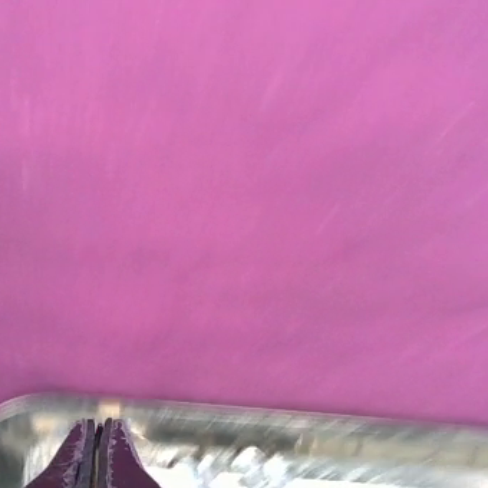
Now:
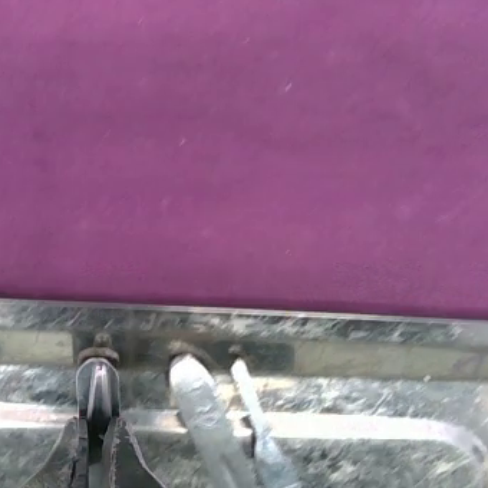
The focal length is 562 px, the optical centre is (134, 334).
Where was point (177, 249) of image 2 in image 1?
[260, 371]
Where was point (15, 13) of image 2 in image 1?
[172, 230]
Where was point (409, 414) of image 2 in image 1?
[413, 486]
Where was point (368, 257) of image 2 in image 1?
[385, 380]
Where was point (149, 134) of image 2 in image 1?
[248, 301]
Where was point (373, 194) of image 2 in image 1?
[389, 341]
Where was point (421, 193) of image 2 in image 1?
[420, 341]
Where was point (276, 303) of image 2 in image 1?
[324, 409]
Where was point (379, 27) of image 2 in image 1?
[394, 244]
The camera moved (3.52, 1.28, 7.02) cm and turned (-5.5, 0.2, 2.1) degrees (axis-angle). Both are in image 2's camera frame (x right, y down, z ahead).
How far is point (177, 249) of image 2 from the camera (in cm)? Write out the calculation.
Match in image 1: (260, 371)
Lens distortion: small
Without the rotation = (260, 371) rotated by (5.5, -0.2, -2.1) degrees = (258, 312)
Parallax in x = 258 - 177 = 81 px
Pixels from centre = 258 - 134 = 124 px
Depth = (focal length * move right - pixels from centre * move ahead) / parallax = (562 * 3.52 - 124 * 7.02) / 81 = (1978.24 - 870.48) / 81 = 1107.76 / 81 = 13.7 cm
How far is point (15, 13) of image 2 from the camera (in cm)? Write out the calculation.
Match in image 1: (172, 230)
Lens distortion: small
Without the rotation = (172, 230) rotated by (5.5, -0.2, -2.1) degrees = (166, 172)
Parallax in y = 172 - 13 = 159 px
Pixels from centre = 172 - 334 = -162 px
Depth = (focal length * move down - pixels from centre * move ahead) / parallax = (562 * 1.28 - (-162) * 7.02) / 159 = (719.36 - (-1137.24)) / 159 = 1856.6 / 159 = 11.7 cm
